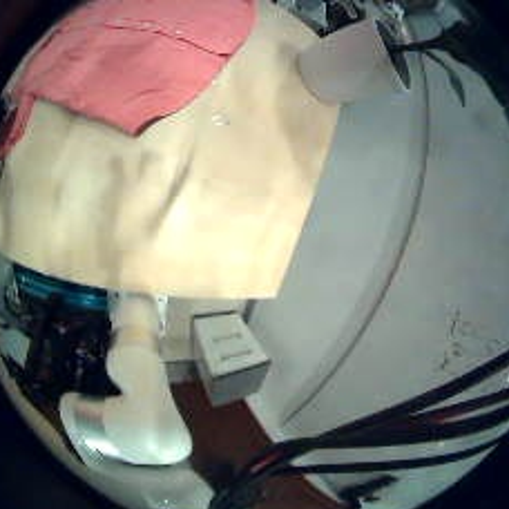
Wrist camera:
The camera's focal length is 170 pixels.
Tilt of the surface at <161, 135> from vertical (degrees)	90
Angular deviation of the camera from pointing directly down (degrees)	37
